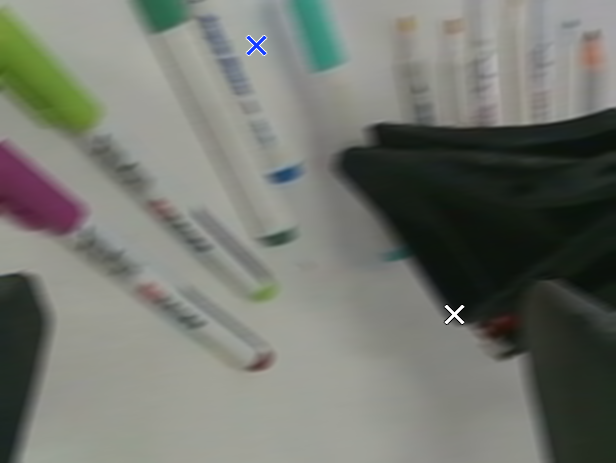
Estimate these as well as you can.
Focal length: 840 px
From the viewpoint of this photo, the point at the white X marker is 32.1 cm away.
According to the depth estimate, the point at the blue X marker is 31.3 cm from the camera.
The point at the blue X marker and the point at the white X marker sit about 12.7 cm from each other.
